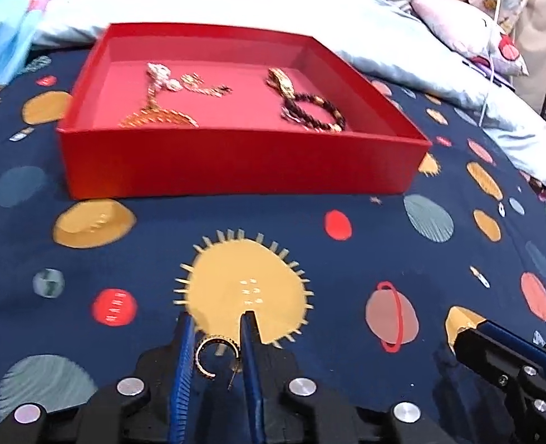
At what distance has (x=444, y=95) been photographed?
19.82 inches

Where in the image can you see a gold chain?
(159, 115)

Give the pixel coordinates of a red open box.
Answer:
(244, 165)

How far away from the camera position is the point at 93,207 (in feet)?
0.592

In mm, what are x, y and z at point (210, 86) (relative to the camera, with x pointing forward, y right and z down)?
(319, -59, -136)

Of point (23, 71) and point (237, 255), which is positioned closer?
point (237, 255)

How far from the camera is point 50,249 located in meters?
0.153

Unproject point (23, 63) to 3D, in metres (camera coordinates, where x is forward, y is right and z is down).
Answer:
(0.302, -0.294, -0.200)

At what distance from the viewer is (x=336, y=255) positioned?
201 mm

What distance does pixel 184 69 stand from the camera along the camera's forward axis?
33.5cm

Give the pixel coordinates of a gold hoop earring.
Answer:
(214,356)

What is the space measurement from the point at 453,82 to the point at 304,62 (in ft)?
1.003

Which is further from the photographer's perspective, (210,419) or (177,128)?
(177,128)

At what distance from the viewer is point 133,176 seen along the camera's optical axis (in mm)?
181

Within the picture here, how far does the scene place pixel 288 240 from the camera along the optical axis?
0.657 ft

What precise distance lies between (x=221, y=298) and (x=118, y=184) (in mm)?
89

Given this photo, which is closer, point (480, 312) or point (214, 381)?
point (214, 381)

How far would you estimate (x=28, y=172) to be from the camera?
0.610 ft

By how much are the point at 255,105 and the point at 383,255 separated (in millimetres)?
183

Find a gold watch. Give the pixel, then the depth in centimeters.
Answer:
(281,84), 33.5 centimeters

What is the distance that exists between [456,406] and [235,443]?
12.2cm
